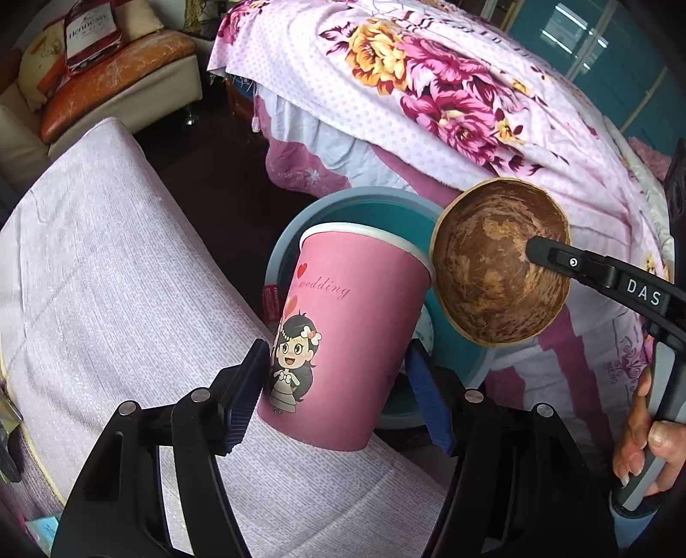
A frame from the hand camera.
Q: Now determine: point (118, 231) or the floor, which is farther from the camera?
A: The more distant is the floor.
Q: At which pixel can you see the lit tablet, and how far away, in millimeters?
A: I can't answer that: there isn't a lit tablet in the photo.
